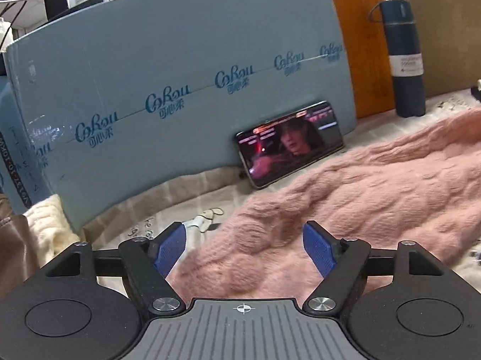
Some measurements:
Prompt: How wide is the phone at x=282, y=146, so I know how far to open the claw?
Response: About 7.4 centimetres.

Prompt: How far are the pink knitted sweater at x=428, y=187 and the phone at x=282, y=146 from each other?
Response: About 20.8 centimetres.

